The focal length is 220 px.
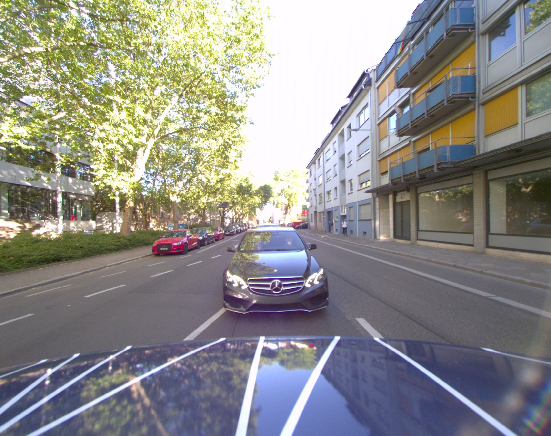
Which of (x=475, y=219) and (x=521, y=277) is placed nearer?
(x=521, y=277)

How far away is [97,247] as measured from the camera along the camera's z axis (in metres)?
11.2

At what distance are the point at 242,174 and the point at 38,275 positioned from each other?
25951 mm

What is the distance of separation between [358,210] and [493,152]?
40.7 ft

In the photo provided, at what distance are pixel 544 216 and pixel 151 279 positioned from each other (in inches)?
813

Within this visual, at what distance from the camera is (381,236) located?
17.4 metres

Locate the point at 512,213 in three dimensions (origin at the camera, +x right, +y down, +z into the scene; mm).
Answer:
(13516, -248, 13609)

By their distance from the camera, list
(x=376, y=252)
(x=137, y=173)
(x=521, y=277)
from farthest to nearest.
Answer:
(x=137, y=173), (x=376, y=252), (x=521, y=277)

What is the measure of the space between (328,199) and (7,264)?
30509mm

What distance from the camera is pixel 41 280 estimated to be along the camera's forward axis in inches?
267

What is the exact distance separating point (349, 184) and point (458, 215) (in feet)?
36.8

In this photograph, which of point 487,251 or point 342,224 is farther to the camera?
point 342,224

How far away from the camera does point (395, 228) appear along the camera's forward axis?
15.4 m

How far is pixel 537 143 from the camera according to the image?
6.79 metres

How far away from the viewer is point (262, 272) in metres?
3.84

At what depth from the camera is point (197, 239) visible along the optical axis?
47.9 ft

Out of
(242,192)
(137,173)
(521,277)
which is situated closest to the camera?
(521,277)

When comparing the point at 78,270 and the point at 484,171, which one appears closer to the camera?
the point at 78,270

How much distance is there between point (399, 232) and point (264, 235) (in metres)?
12.5

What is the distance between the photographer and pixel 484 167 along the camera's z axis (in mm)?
9316

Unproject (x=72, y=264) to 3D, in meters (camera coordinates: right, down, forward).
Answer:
(-9.05, 2.08, 9.26)

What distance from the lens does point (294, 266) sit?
4058 millimetres

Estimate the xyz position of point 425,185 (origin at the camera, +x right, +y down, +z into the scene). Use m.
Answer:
(8.02, -1.71, 12.54)
